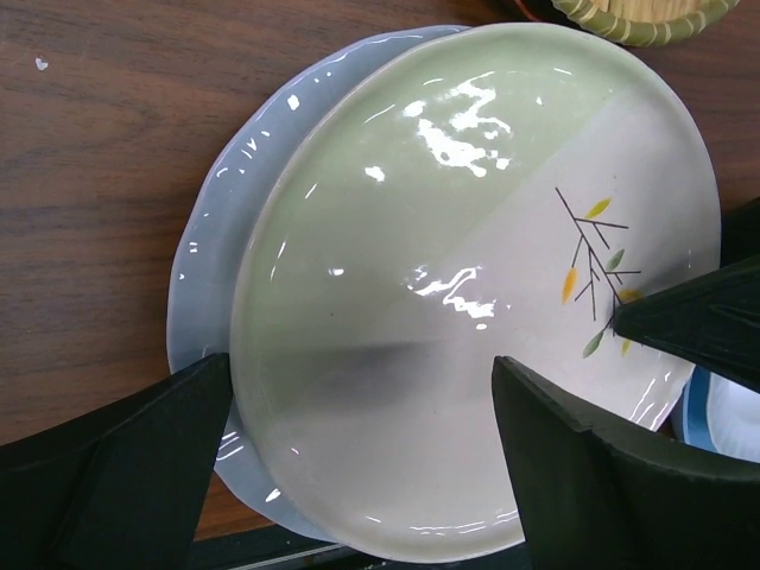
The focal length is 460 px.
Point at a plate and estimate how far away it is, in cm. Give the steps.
Position in the image: (511, 184)
Edges: (264, 461), (684, 107)
Apparent size = √((684 − 264)² + (461 − 107)²) = 549 px
Physical size ≈ 19.8 cm
Depth = focal length × physical size ÷ apparent size = 460 × 19.8 ÷ 549 = 16.6 cm
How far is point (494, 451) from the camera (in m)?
0.192
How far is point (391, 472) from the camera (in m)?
0.175
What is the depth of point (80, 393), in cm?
17.3
